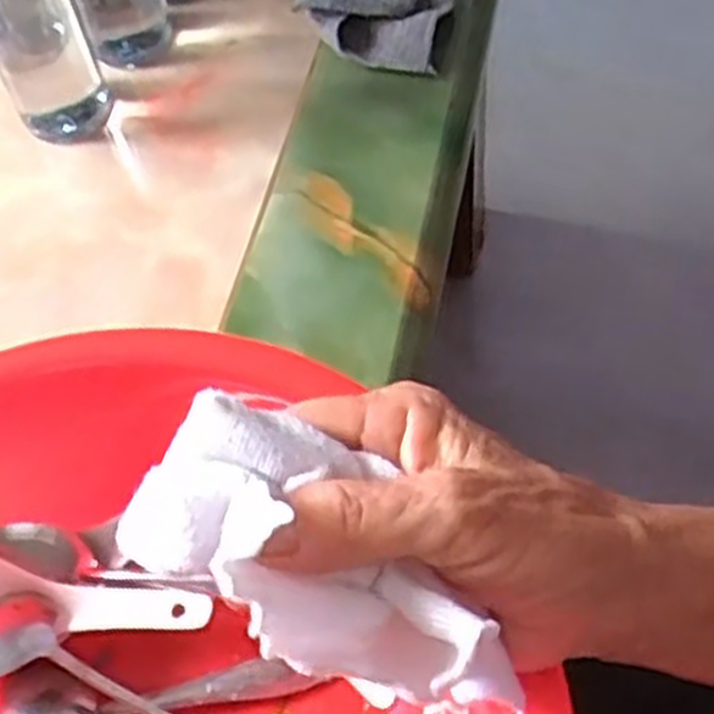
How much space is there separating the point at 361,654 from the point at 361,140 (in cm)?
36.5

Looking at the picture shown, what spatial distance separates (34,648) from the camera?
381 millimetres

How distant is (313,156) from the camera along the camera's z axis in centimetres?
55.4

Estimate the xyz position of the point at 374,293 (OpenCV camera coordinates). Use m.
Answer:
(0.009, -0.033, 0.500)

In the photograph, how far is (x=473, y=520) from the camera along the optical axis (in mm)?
253

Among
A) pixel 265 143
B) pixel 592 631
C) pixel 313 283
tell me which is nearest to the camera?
pixel 592 631

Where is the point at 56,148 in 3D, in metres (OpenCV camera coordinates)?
(-0.179, -0.124, 0.572)

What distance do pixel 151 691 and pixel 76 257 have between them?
252 millimetres

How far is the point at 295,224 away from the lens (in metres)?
0.523

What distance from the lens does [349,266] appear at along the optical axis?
1.678 ft

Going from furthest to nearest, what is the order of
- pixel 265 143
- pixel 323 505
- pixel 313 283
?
pixel 265 143
pixel 313 283
pixel 323 505

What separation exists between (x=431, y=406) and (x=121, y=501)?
178 millimetres

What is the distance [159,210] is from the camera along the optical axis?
1.785 ft

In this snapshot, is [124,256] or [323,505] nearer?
[323,505]

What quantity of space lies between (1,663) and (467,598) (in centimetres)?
20.2

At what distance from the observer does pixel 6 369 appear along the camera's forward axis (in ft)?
1.251

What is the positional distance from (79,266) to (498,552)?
1.161ft

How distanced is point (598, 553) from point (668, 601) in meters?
0.030

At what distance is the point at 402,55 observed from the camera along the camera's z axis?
576 millimetres

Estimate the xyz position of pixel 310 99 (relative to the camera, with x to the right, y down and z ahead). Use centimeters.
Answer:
(-2.8, -15.6, 58.0)

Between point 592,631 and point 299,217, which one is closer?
point 592,631

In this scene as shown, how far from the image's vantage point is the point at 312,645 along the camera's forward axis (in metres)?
0.252

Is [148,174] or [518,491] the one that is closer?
[518,491]
